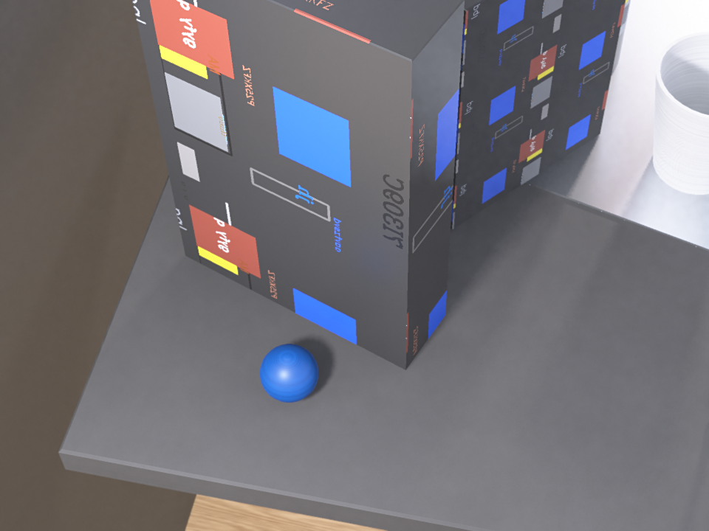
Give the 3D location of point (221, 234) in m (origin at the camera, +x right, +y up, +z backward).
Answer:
(-0.094, 0.022, -0.917)

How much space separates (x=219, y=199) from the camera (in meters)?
0.883

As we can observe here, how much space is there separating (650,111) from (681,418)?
0.282 m

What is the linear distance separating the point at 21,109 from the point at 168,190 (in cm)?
12.6

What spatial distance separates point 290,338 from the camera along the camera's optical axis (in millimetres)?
927

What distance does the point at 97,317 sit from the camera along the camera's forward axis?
1244 millimetres

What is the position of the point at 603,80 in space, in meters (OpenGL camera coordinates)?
(0.187, 0.139, -0.978)

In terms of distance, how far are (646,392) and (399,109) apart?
1.018ft

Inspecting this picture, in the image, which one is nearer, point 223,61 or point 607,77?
point 223,61

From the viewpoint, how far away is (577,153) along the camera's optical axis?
1.022 metres

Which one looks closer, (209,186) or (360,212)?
(360,212)

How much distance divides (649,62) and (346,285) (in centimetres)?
37.4

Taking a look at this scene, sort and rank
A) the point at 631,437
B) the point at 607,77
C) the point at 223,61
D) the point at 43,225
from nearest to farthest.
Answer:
the point at 223,61
the point at 631,437
the point at 607,77
the point at 43,225

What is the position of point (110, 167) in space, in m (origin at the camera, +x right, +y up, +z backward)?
(-0.226, 0.091, -1.212)

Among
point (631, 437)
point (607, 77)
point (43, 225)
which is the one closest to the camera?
point (631, 437)

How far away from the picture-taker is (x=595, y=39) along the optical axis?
930mm

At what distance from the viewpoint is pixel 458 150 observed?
90.8 cm

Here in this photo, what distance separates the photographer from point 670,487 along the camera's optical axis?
2.790 feet

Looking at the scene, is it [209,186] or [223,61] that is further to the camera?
[209,186]

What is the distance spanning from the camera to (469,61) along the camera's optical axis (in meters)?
0.844

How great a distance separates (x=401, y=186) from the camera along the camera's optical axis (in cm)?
75.4

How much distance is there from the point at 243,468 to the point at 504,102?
0.308 metres

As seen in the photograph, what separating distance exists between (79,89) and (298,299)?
0.318m
